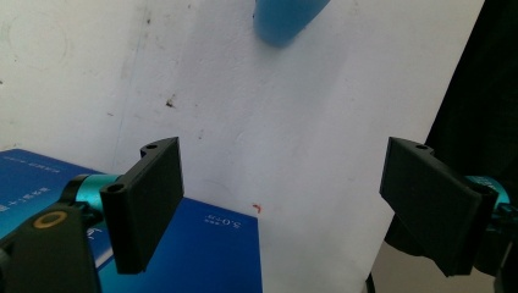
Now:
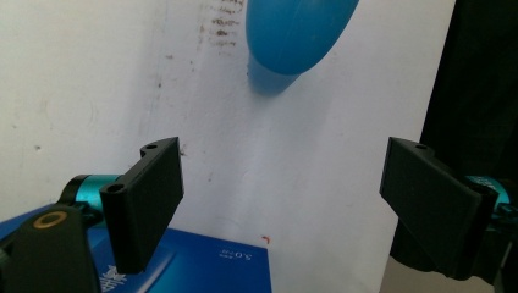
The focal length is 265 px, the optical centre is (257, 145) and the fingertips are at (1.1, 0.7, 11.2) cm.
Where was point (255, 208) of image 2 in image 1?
[248, 173]
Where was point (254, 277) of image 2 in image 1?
[242, 247]
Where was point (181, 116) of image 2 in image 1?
[172, 61]
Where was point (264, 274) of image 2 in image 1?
[253, 244]
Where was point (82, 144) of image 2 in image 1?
[54, 83]
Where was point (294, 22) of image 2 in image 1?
out of view
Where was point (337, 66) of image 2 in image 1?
[357, 19]
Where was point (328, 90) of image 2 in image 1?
[343, 47]
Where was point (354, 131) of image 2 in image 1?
[367, 97]
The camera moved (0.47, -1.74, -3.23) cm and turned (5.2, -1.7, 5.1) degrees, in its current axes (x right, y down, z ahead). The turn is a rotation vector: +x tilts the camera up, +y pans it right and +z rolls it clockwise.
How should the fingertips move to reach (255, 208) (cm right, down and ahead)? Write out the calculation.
In image 1: (248, 173)
Lens distortion: small
With the camera's turn undone = (248, 173) rotated by (-5.2, 1.7, -5.1) degrees = (259, 198)
Disparity in y = 198 - 208 = -10 px
Pixels from centre = 198 - 145 = 53 px
Depth = (focal length × move down - pixels from centre × move ahead) / disparity = (265 × (-1.74) - 53 × (-3.23)) / (-10) = (-461.1 - (-171.19)) / (-10) = -289.91 / (-10) = 29.0 cm
Right of the camera = (x - centre x) × depth / focal length = (255 - 257) × 29.0 / 265 = -0.2 cm
Down from the camera = (y - centre y) × depth / focal length = (208 - 145) × 29.0 / 265 = 6.9 cm
Offset = (right, down, depth) - fingertips = (-0.2, 6.9, 29.0) - (1.1, 0.7, 11.2) = (-1.3, 6.2, 17.8) cm
Between the fingers? no
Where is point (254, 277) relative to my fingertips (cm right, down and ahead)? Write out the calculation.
In image 1: (242, 247)
Lens distortion: small
With the camera's turn undone = (242, 247) rotated by (-5.2, 1.7, -5.1) degrees = (260, 276)
Disparity in x = 260 - 254 = 6 px, too small to triangulate
Depth by eye ≈ 23.9 cm
Right of the camera = (x - centre x) × depth / focal length = (254 - 257) × 23.9 / 265 = -0.3 cm
Down from the camera = (y - centre y) × depth / focal length = (277 - 145) × 23.9 / 265 = 11.9 cm
Offset = (right, down, depth) - fingertips = (-0.3, 11.9, 23.9) - (1.1, 0.7, 11.2) = (-1.4, 11.2, 12.7) cm
Between the fingers? no
